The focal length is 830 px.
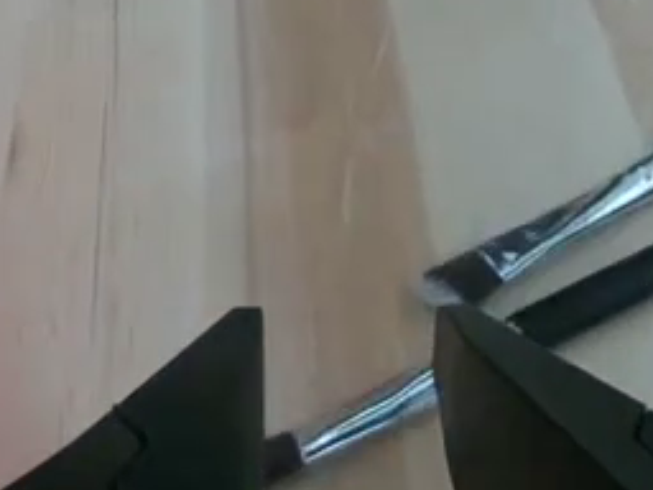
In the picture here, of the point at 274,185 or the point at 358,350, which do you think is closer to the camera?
the point at 358,350

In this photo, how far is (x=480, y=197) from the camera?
0.520ft

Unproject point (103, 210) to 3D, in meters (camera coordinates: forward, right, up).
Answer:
(0.166, -0.046, 0.007)

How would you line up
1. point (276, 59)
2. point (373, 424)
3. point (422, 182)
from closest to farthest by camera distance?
point (373, 424), point (422, 182), point (276, 59)

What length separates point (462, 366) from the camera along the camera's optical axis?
0.095 meters

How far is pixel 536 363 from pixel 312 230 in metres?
0.076

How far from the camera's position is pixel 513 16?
0.182m

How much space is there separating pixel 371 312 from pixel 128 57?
0.284 ft

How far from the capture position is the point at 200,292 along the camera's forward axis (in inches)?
6.05

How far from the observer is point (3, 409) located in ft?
0.475

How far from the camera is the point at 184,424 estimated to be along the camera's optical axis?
0.234 feet

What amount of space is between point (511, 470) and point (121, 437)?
0.038 meters

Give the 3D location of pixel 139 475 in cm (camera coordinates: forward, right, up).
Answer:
(6.3, -1.4, -1.7)

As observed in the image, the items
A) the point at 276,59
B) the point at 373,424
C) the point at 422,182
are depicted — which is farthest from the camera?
the point at 276,59

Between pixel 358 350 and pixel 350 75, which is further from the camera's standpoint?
pixel 350 75

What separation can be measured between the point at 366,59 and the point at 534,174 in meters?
0.046

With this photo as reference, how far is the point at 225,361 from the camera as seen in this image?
8.6cm

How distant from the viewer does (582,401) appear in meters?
0.079

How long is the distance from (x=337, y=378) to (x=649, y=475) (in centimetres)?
8.1

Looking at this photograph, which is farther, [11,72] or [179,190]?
[11,72]

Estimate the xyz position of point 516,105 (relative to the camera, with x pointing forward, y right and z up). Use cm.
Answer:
(16.9, 3.8, 2.9)

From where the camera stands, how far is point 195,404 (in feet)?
0.248
